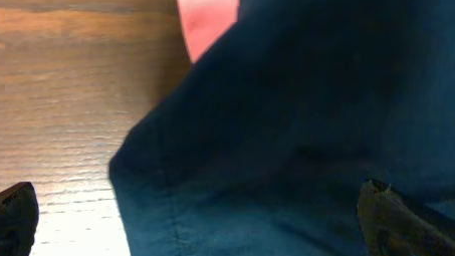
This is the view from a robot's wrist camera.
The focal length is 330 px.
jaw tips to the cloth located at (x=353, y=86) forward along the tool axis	6.4 cm.
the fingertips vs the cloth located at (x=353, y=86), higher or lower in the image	Lower.
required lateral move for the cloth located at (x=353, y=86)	Right.
